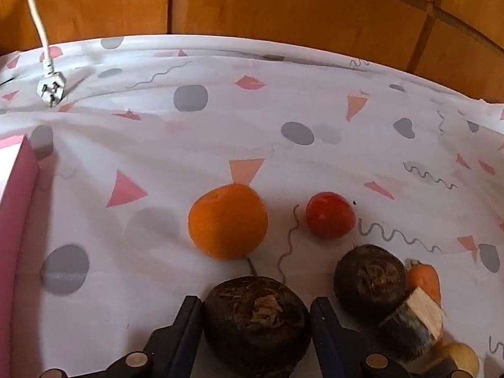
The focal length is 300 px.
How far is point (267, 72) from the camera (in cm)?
31.4
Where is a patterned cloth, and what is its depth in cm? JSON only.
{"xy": [157, 121], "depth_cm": 22.2}
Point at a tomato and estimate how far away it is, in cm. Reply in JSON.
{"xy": [330, 217], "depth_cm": 16.6}
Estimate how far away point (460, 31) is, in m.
0.34
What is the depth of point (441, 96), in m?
0.40
